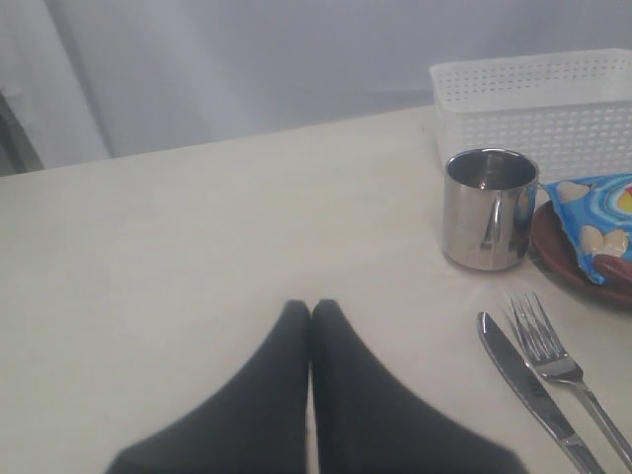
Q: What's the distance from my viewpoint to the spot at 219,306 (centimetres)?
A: I'd say 40.7 centimetres.
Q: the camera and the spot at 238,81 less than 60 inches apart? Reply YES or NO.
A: YES.
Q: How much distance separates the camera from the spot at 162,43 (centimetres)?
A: The depth is 70.5 centimetres.
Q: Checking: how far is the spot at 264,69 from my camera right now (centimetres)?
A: Roughly 74.1 centimetres from the viewpoint.
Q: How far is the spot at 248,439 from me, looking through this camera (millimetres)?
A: It's about 58 millimetres away.
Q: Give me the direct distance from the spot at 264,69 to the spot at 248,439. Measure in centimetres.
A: They're about 72.9 centimetres apart.
